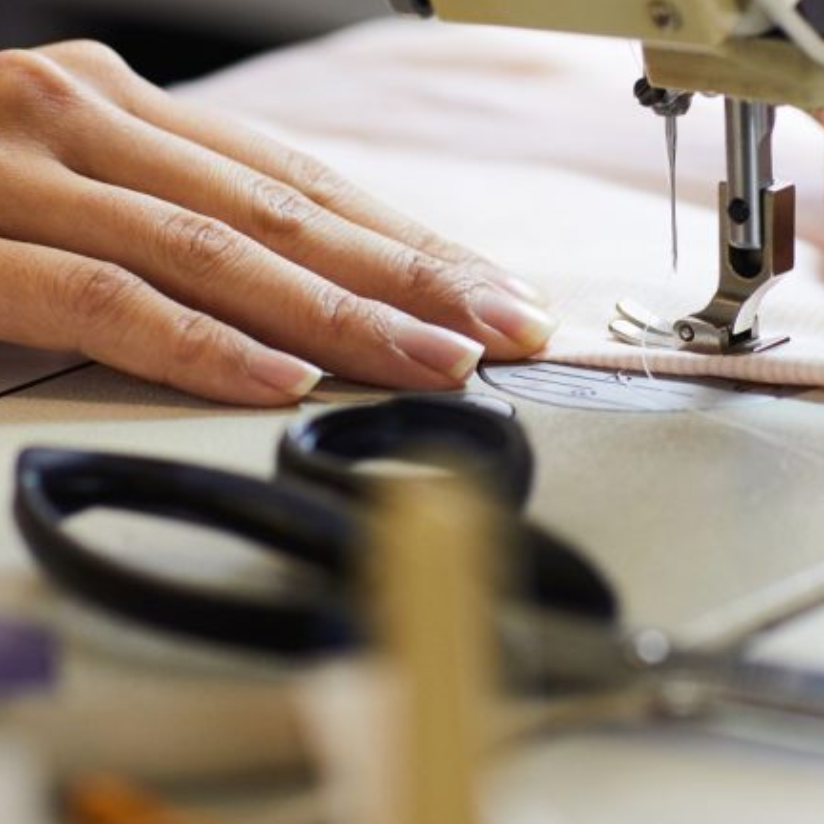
Input: camera to the scissors at (529, 615) distance pls
Report lengths in cm.
Output: approximately 59.3 cm
Input: In terms of depth, which comes first from the camera: the spot at (462, 52) or the metal machine part at (737, 250)?
Output: the metal machine part at (737, 250)
Input: Can you estimate how far the metal machine part at (737, 250) is from the sewing needle at (672, 180) (cm)?
Output: approximately 1.8 cm
